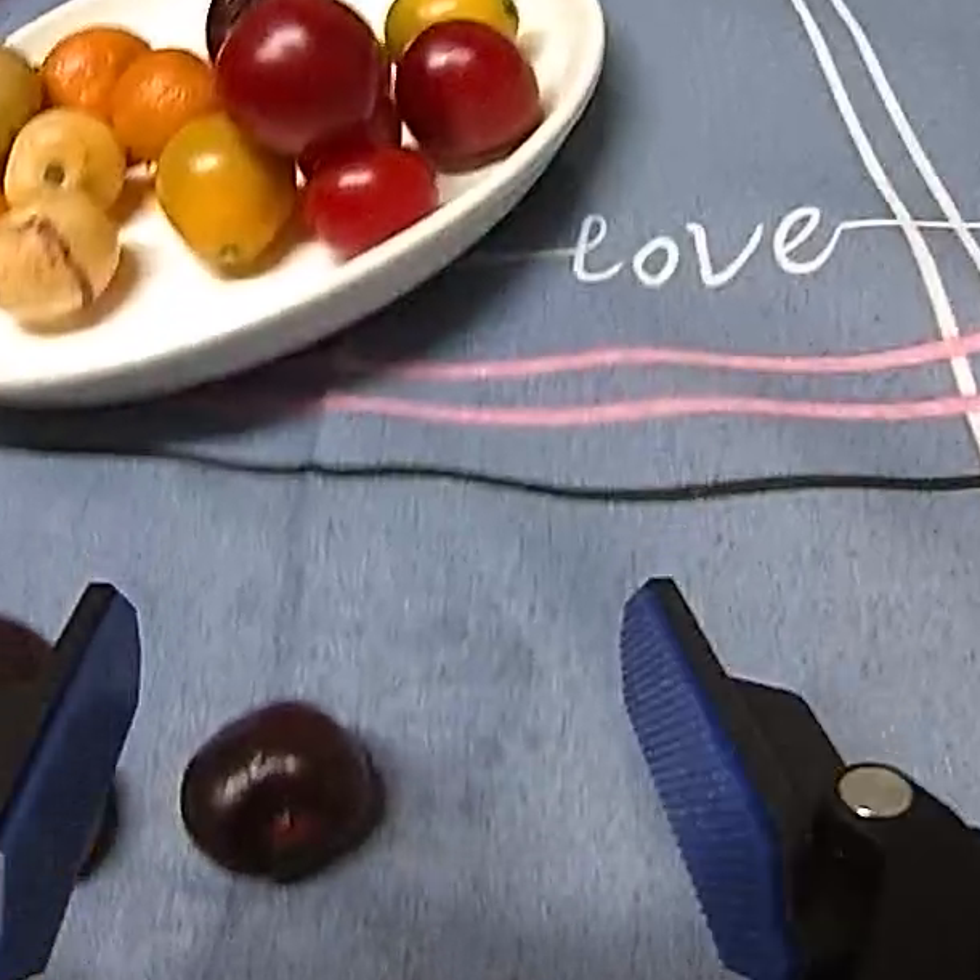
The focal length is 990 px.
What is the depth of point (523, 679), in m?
0.167
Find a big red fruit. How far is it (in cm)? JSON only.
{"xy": [295, 68], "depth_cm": 22.2}
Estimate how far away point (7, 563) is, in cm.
21.7
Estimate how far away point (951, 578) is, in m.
0.153
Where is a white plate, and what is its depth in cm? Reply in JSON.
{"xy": [259, 321], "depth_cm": 20.2}
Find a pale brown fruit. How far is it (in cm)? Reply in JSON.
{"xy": [45, 255], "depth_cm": 24.6}
